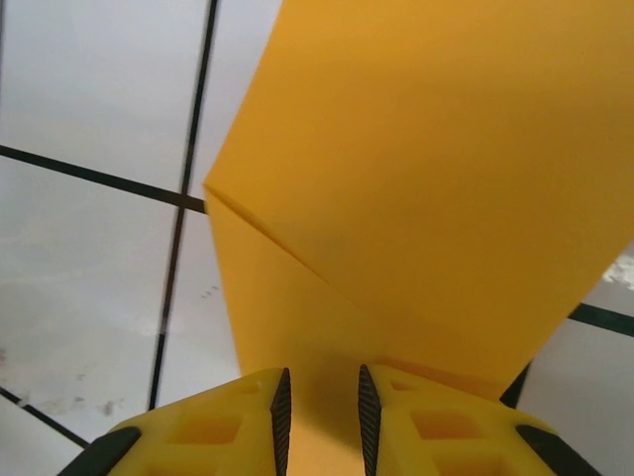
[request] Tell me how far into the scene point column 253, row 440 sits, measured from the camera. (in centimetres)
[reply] That's 6.0 centimetres.
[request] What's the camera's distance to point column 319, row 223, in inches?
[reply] Roughly 4.0 inches.
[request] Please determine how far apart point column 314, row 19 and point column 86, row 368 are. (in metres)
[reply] About 0.140 metres, straight-line.
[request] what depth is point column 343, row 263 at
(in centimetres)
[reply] Around 9.9 centimetres.
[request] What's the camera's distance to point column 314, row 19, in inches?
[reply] Estimated at 3.8 inches.
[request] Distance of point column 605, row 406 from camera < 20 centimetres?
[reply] yes
